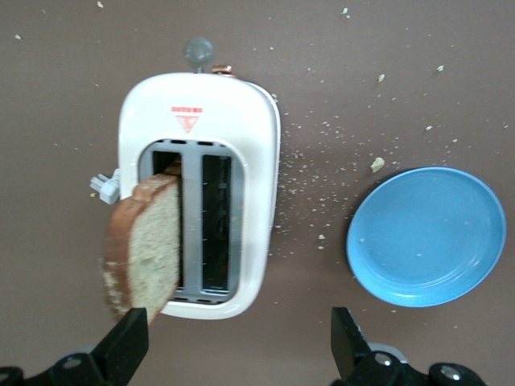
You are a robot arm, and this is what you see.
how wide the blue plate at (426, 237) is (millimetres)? 198 millimetres
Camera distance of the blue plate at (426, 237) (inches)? 16.6 inches
